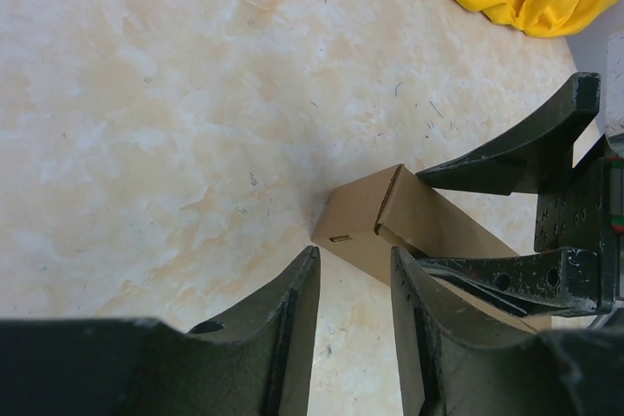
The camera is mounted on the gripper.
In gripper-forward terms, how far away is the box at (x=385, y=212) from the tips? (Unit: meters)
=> approx. 0.063 m
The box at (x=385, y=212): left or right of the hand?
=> right
